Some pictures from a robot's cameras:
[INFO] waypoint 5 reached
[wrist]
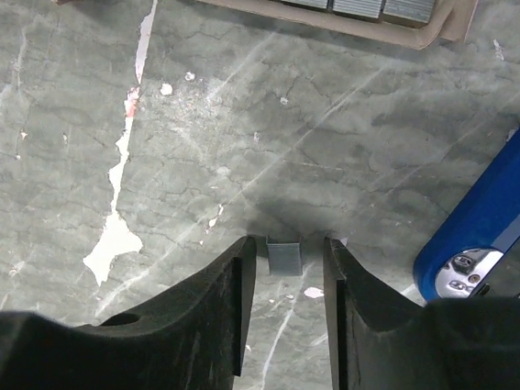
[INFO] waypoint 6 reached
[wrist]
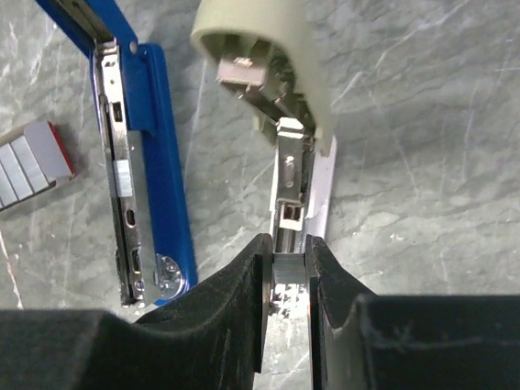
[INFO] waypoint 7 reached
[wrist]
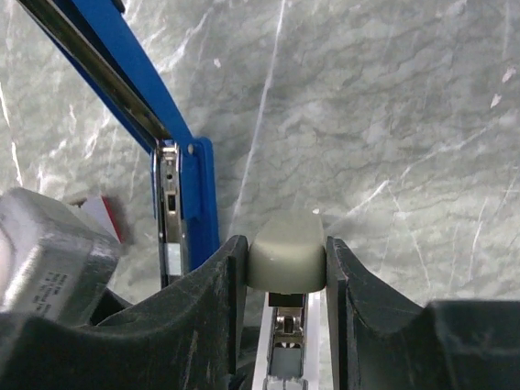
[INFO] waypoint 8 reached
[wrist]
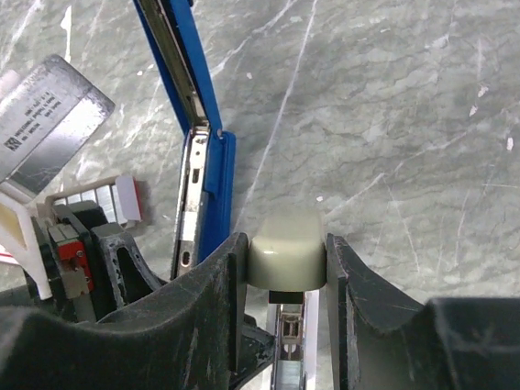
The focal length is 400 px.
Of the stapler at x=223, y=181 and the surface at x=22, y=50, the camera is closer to the stapler at x=223, y=181.
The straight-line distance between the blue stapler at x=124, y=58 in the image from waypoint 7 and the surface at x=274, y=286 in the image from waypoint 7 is 12 centimeters.
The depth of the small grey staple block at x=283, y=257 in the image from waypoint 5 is 15 centimeters.
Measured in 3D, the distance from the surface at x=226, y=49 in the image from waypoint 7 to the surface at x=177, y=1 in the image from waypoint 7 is 4 centimeters.
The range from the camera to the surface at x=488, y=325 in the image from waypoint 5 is 3 centimeters.
